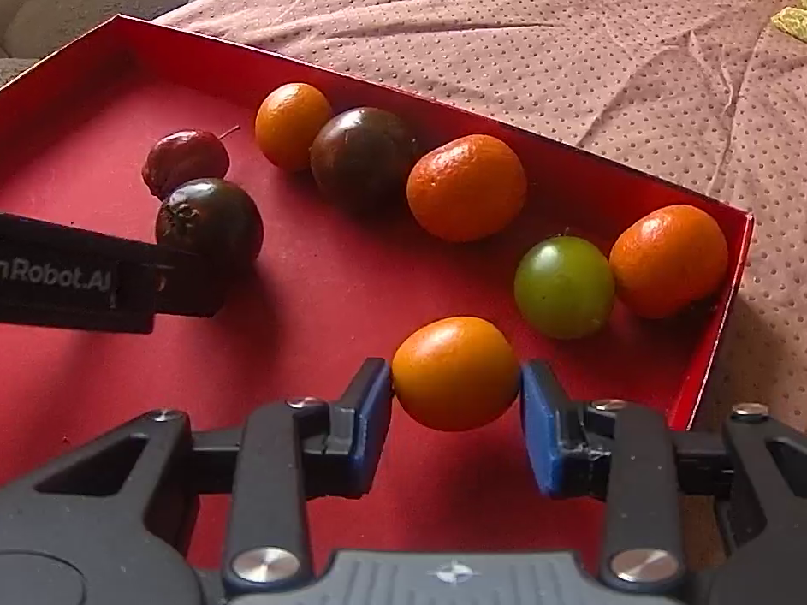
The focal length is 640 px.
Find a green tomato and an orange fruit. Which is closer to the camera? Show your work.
Green tomato: pixel (563, 286), depth ≈ 18.5 cm
Orange fruit: pixel (456, 374), depth ≈ 13.2 cm
Comparison: 13.2 < 18.5
Closer: orange fruit
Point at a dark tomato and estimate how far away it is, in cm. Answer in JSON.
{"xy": [208, 224], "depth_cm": 19.3}
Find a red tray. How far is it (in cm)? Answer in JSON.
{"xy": [56, 91], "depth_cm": 29.1}
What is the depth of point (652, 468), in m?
0.076
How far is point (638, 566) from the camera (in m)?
0.056
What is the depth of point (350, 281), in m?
0.216
